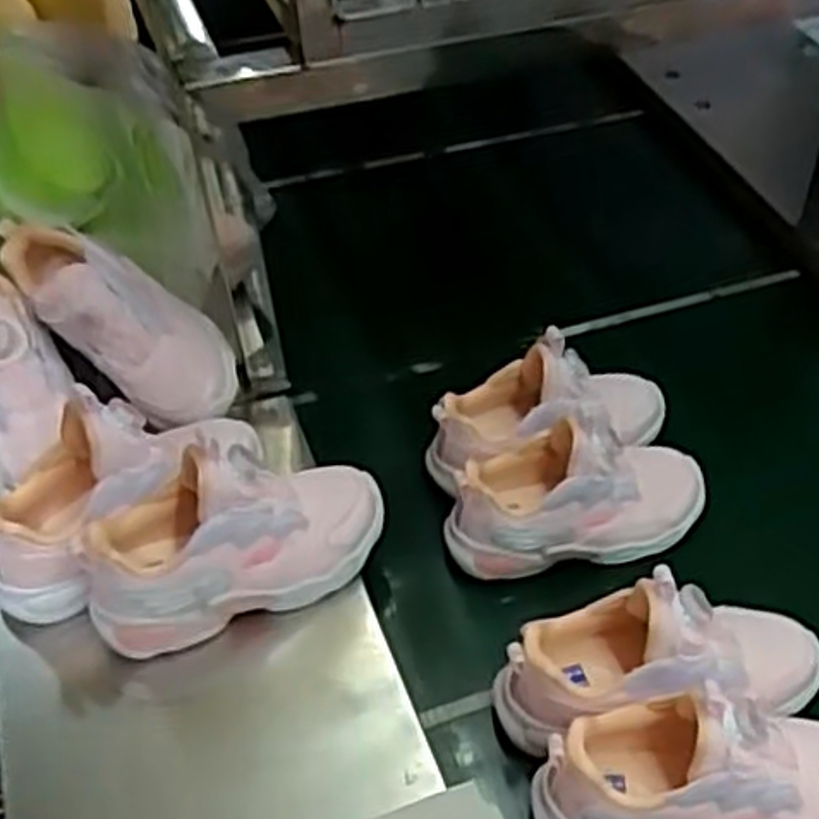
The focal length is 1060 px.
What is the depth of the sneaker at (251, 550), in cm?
66.4
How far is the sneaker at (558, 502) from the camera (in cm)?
73.8
